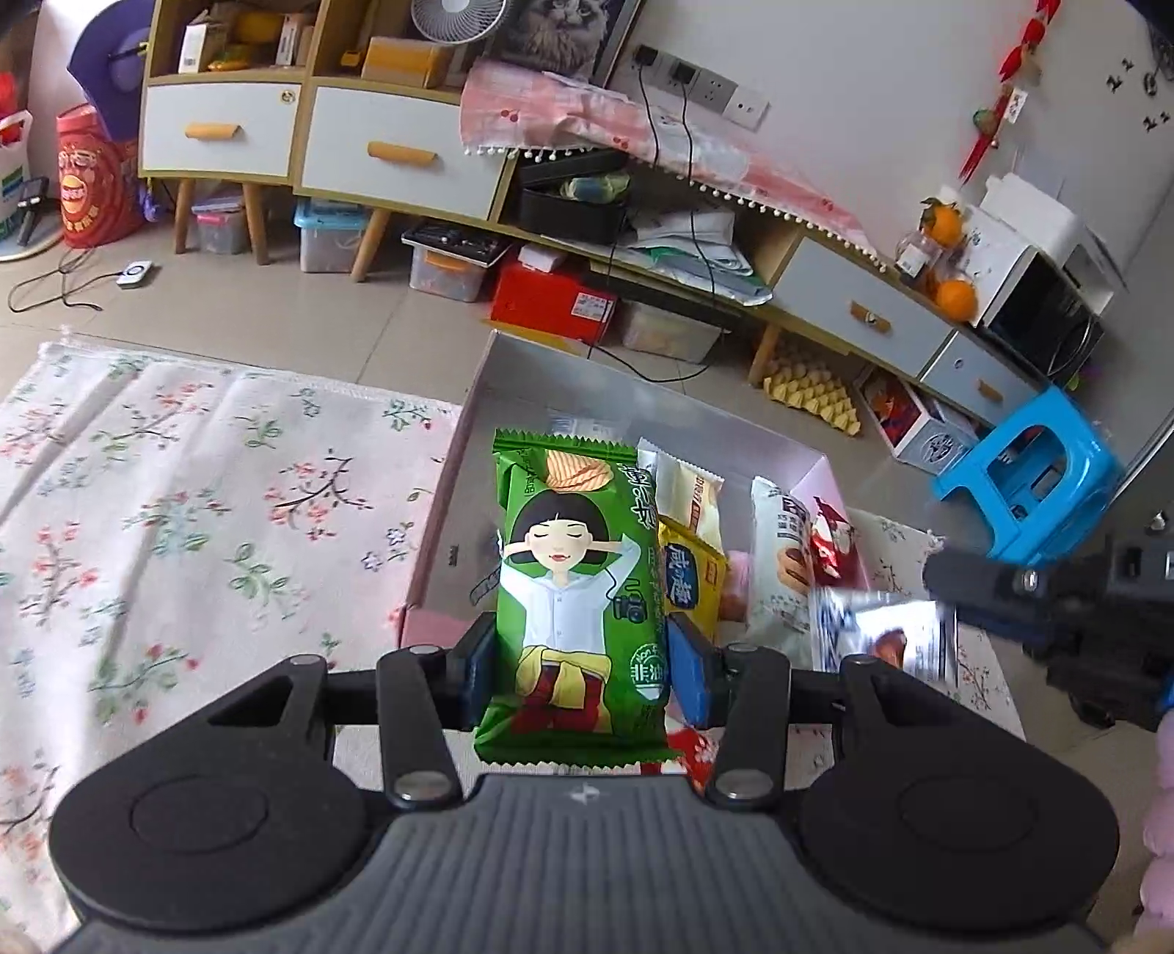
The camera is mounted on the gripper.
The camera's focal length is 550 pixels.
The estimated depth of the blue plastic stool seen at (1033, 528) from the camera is 956 millimeters.
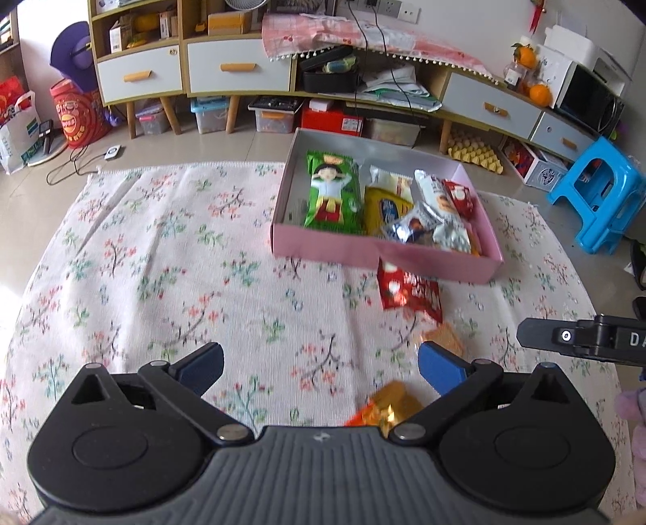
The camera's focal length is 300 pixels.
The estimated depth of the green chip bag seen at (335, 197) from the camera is 267 millimeters.
